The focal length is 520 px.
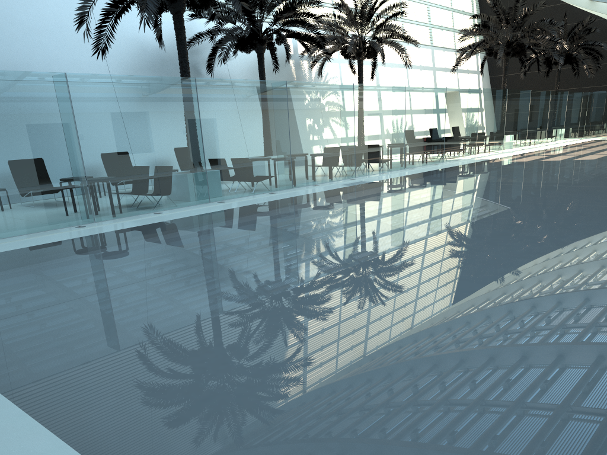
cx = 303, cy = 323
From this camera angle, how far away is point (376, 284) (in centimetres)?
524

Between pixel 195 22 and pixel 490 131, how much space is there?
1276cm

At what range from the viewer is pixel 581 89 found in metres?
32.7

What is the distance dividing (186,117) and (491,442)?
10.5 m

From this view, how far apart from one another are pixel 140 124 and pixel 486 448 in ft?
32.8

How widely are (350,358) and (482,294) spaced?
1.82 metres

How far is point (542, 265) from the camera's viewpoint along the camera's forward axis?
5579mm

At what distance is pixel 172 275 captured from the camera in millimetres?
6043

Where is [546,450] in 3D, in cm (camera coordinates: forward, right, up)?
(249, 117, -61)

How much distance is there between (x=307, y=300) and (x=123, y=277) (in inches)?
98.8

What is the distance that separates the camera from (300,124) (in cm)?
1369

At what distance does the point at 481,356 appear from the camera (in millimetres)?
3508

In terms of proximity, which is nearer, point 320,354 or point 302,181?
point 320,354

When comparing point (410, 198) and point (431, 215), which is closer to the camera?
point (431, 215)

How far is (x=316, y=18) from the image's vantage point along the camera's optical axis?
1780cm

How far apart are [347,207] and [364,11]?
49.5ft

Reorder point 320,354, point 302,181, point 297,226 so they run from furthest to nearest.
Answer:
point 302,181 → point 297,226 → point 320,354

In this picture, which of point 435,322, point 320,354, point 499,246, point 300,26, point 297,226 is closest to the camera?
point 320,354

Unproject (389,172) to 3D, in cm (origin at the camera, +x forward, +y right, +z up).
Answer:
(1693, 282, 495)

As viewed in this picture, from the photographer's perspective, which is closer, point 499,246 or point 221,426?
point 221,426

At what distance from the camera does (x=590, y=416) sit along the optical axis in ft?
9.00

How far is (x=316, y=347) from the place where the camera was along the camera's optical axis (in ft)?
12.5

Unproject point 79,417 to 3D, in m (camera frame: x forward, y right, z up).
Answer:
(3.04, -1.32, -0.55)
